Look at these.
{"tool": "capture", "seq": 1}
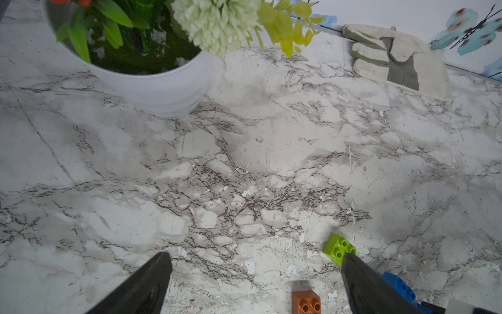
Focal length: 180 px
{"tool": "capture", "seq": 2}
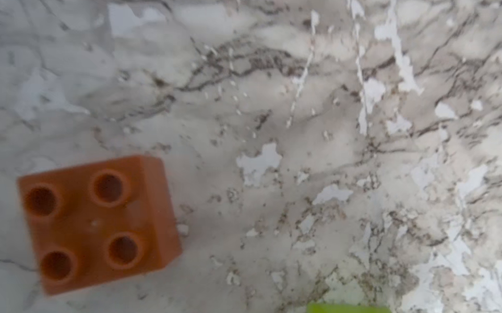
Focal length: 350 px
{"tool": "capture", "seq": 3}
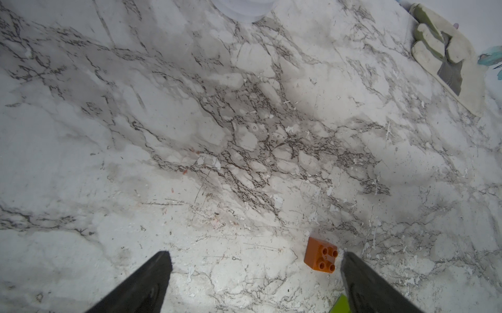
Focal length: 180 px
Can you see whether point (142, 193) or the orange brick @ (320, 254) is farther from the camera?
the orange brick @ (320, 254)
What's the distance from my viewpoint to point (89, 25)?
about 16.7 cm
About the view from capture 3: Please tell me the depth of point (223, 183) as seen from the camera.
about 20.1 cm
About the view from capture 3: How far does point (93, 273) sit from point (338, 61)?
about 37.7 cm
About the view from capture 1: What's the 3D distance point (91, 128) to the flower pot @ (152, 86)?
about 14.5 cm
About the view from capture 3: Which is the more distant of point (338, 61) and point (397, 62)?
point (397, 62)
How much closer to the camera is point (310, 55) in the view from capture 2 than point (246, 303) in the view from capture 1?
9.3 cm
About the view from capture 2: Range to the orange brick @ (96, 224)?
about 11.1 cm
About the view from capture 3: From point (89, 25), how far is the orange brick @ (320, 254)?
about 33.2 cm
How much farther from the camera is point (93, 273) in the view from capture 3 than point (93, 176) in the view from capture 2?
4.9 cm
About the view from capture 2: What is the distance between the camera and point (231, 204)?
about 12.8 cm
